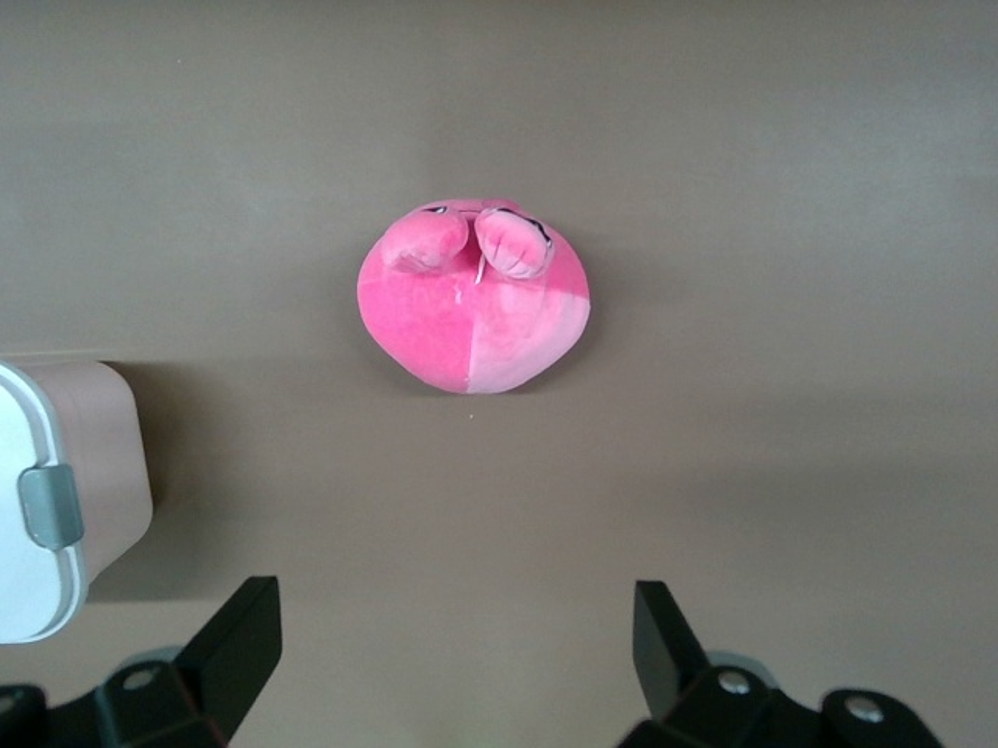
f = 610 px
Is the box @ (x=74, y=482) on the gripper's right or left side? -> left
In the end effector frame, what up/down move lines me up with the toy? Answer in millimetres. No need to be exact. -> up: 88 mm
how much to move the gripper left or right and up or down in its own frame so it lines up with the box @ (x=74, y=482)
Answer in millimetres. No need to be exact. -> left: 324 mm / down: 59 mm
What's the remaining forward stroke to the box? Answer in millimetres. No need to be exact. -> 304 mm
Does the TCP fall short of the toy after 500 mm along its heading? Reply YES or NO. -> NO
